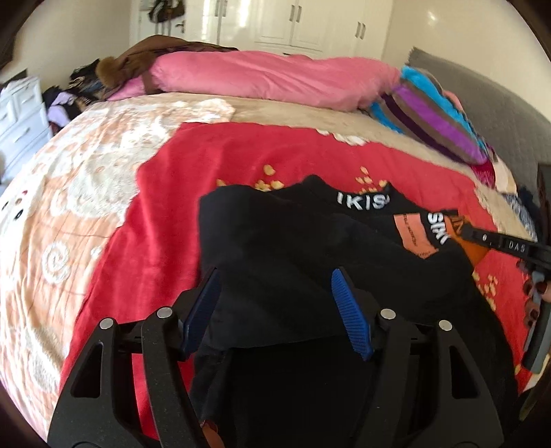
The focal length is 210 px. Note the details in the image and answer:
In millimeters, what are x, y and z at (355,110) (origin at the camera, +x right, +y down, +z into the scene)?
(308, -418, 691)

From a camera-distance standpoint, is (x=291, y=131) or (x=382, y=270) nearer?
(x=382, y=270)

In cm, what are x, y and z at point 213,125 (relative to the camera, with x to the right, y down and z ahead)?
(-11.9, -18.1, 37.1)

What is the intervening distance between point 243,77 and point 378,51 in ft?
8.037

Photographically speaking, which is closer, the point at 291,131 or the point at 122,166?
the point at 122,166

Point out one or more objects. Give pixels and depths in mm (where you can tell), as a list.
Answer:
- peach patterned cover (62, 193)
- red blanket (165, 214): 211 mm
- long pink pillow (268, 76): 571 mm

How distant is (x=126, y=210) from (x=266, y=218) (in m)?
0.177

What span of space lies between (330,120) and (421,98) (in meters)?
0.339

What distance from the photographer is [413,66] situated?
1.226 m

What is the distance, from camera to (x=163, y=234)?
197 millimetres

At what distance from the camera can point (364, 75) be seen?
58.4cm

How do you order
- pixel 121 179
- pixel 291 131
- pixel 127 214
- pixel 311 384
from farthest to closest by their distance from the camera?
pixel 291 131
pixel 121 179
pixel 127 214
pixel 311 384

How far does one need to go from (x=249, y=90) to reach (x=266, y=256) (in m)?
0.620

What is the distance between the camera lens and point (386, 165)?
14.71 inches

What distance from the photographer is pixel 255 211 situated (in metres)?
0.182

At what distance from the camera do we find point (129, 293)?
0.154m

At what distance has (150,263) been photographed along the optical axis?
0.177 m

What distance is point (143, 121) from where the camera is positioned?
1.402 feet
